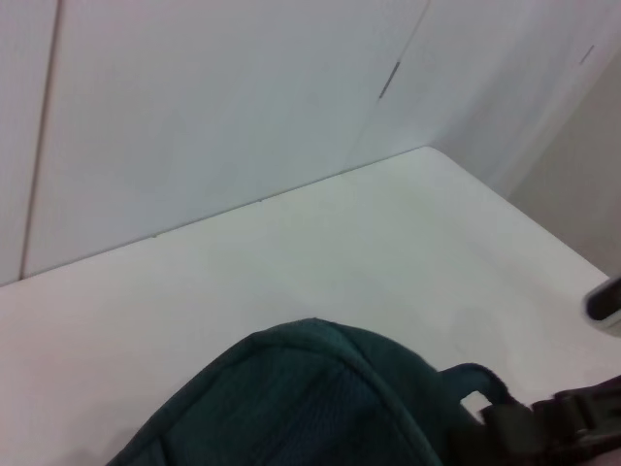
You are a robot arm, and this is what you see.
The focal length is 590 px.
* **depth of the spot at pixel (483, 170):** 1.236 m
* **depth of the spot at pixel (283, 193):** 0.626 m
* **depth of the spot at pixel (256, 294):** 0.501 m
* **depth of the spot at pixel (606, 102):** 1.402 m
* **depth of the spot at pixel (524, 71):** 0.943 m
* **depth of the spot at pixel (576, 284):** 0.740 m
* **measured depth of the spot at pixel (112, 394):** 0.381 m
